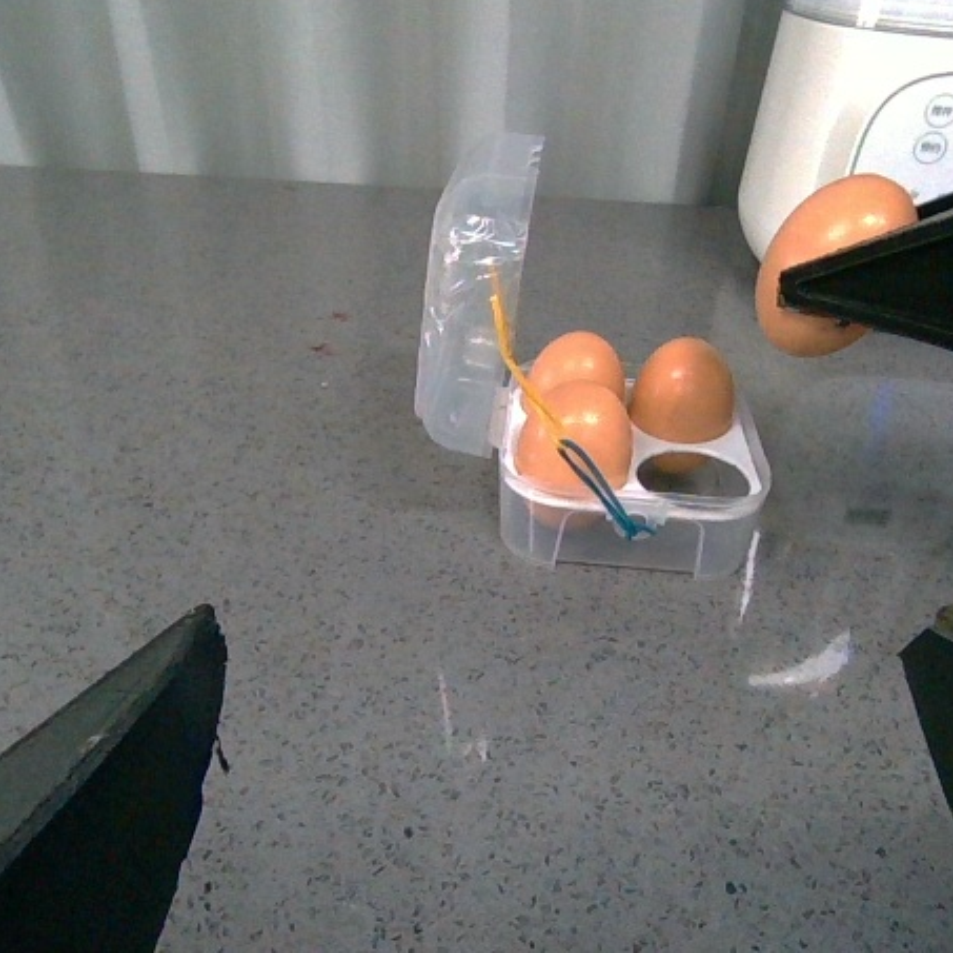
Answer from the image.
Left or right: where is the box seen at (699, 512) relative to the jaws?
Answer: Right
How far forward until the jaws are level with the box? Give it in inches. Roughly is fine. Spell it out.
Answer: Seven inches
